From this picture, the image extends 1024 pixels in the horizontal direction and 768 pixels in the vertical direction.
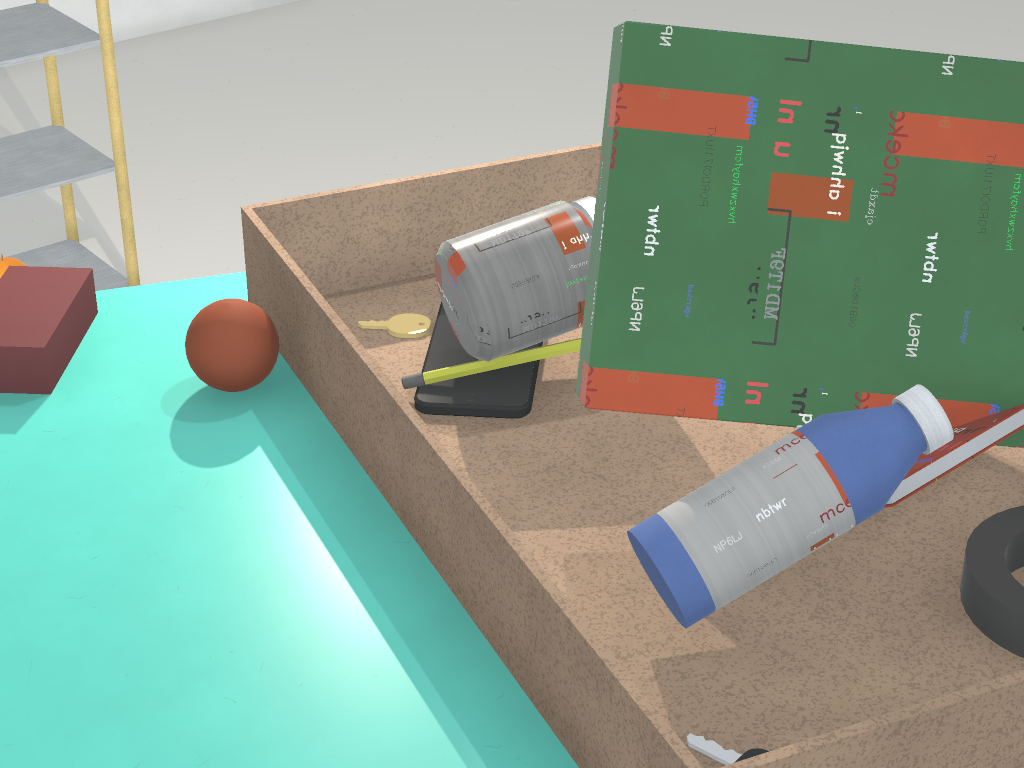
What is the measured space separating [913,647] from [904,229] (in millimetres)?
208

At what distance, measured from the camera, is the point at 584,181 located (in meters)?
1.296

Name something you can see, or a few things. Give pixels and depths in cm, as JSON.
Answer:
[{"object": "block", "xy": [42, 324], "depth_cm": 115.1}, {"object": "pencil", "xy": [491, 364], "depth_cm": 112.0}]

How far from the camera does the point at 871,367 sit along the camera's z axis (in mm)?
945

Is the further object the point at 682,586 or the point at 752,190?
the point at 752,190

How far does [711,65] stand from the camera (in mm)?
920

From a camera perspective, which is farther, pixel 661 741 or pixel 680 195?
pixel 680 195

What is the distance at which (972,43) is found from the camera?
3.765m

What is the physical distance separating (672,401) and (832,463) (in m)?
0.132

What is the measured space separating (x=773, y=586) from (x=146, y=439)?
0.381 meters

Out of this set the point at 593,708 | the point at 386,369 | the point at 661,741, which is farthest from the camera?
the point at 386,369

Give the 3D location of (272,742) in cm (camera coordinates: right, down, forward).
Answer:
(-11.1, 16.5, 86.1)

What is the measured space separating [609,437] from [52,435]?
1.075 feet

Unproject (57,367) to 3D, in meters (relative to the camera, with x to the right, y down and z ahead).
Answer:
(-0.281, -0.010, 1.152)

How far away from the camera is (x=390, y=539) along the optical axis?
1.004 m

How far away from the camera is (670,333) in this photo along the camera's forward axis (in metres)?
0.938

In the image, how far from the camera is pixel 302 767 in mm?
846

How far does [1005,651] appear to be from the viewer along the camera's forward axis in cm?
91.4
